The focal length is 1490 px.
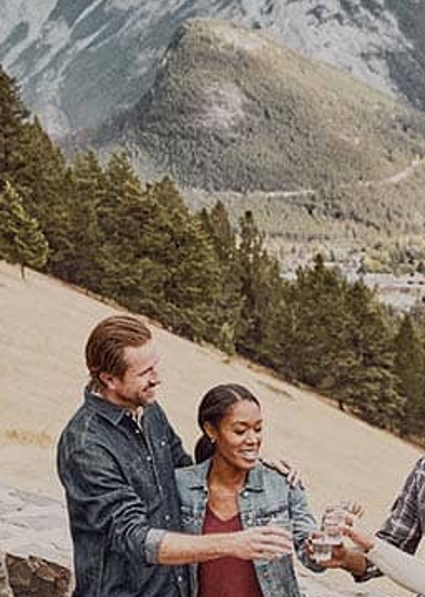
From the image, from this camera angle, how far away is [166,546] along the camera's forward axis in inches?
167

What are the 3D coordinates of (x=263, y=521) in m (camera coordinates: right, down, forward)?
(0.15, 0.68, 4.52)

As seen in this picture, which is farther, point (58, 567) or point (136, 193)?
point (136, 193)

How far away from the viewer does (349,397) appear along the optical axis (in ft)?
205

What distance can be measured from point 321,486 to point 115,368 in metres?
36.3

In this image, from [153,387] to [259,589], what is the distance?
0.69 m

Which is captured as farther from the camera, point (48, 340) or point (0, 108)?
point (0, 108)

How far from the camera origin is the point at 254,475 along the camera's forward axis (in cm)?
458

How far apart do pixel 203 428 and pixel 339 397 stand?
58537mm

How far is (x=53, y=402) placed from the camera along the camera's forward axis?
38.5 metres

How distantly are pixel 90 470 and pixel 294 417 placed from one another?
4852 centimetres

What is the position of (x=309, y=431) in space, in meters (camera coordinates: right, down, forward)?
(3.28, 4.51, 50.15)

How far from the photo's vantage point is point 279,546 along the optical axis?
13.8 ft

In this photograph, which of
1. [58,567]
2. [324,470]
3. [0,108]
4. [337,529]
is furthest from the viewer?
[0,108]

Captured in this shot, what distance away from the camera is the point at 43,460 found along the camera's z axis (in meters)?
28.1

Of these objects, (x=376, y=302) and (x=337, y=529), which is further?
(x=376, y=302)

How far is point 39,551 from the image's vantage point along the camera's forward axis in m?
5.38

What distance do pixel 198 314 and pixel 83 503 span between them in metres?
55.8

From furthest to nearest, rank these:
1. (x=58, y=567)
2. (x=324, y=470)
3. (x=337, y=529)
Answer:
(x=324, y=470) > (x=58, y=567) > (x=337, y=529)

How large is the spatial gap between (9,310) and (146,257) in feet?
40.6

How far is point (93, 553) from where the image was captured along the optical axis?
446 centimetres

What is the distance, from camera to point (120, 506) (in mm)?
4336

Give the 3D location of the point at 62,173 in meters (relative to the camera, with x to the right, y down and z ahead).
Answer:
(-6.46, -5.39, 64.25)
